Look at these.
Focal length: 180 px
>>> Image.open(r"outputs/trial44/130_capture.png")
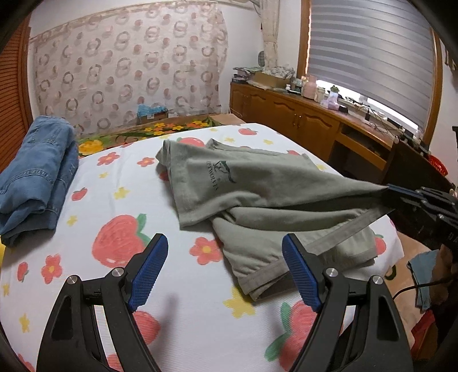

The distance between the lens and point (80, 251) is 15.1 cm.
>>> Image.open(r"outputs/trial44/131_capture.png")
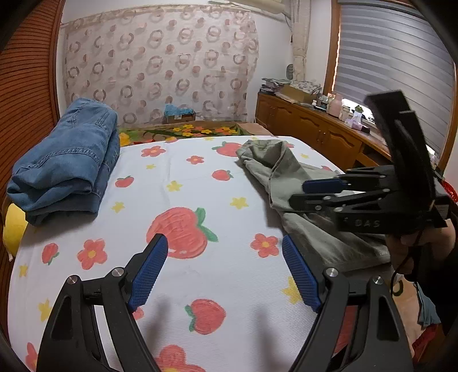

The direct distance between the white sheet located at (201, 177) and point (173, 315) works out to 21.2 cm.
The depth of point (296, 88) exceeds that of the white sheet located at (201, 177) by 123.3 cm.
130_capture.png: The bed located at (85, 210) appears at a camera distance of 20.1 cm.
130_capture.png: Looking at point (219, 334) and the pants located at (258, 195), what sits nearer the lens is point (219, 334).
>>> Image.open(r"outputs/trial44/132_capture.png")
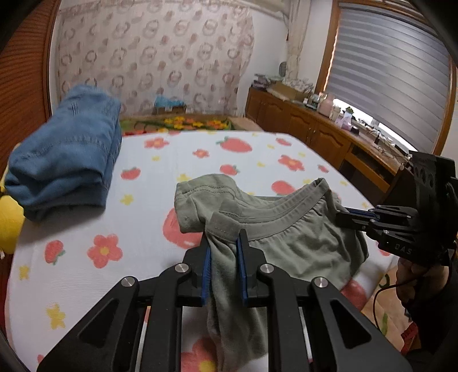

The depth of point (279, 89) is 165.3 cm.
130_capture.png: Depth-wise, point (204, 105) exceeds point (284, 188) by 174.9 cm.
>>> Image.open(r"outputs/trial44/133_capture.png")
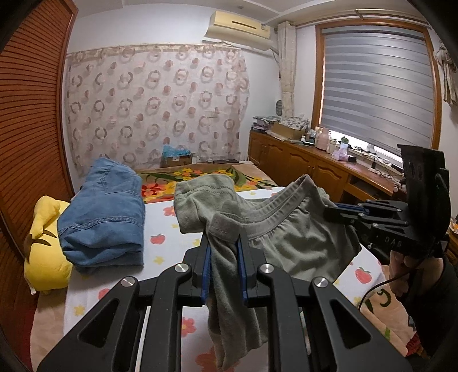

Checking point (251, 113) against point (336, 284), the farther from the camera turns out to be point (251, 113).
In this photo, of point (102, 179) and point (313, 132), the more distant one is point (313, 132).
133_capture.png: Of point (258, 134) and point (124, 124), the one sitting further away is point (258, 134).
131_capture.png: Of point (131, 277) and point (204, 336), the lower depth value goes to point (131, 277).
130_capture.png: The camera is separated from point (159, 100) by 167.6 cm.
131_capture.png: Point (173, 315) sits 12.3 cm from the camera.
